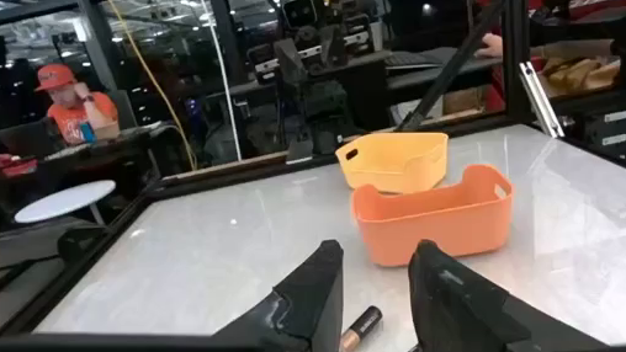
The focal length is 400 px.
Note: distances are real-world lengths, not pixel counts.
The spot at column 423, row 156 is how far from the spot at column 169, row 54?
I'd say 286.5 cm.

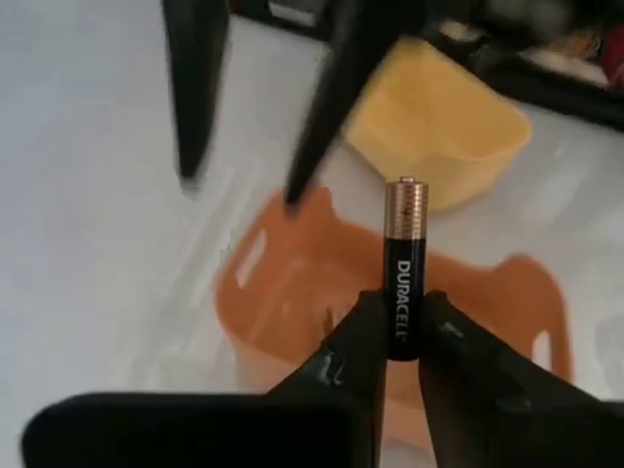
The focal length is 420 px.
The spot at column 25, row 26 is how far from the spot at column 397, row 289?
I'd say 44.2 cm.

